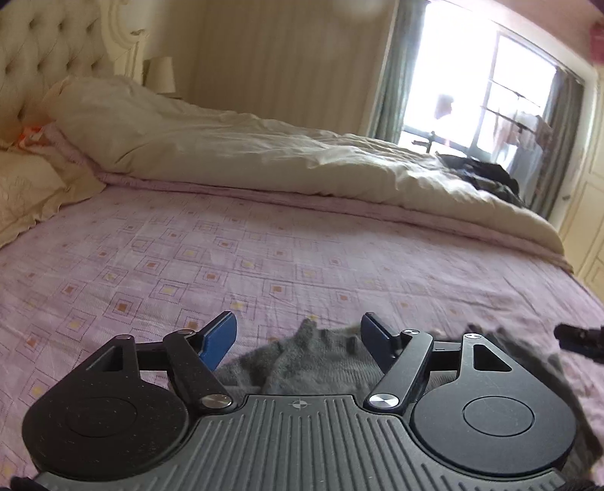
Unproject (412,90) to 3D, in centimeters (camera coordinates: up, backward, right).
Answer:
(132.2, -201.1, 93.6)

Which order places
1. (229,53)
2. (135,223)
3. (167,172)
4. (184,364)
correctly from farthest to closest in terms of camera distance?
(229,53) → (167,172) → (135,223) → (184,364)

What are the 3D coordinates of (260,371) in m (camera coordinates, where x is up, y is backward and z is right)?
(-0.099, -0.206, -0.033)

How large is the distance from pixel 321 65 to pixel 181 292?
1.930 metres

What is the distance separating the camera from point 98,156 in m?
0.470

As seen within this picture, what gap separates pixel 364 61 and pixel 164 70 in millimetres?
1284

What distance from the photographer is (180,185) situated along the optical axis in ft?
1.690

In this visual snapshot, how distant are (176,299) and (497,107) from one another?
8.697ft

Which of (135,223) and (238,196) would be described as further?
(238,196)

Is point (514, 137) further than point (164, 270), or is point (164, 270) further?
point (514, 137)

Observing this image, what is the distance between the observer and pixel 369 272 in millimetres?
384

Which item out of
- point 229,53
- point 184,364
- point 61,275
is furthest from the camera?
point 229,53

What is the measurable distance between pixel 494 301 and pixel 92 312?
1.773 ft

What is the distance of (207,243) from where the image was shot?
14.88 inches

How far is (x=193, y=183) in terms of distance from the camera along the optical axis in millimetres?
524

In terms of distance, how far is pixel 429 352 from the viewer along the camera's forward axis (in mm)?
82

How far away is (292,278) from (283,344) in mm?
122

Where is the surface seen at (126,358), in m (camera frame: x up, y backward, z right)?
(-0.036, -0.073, -0.057)

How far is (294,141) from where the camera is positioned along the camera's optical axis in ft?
2.177

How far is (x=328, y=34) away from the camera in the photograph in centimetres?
155.9

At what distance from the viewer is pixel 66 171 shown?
0.427 m

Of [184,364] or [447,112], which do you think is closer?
[184,364]

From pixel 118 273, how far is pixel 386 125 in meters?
2.223
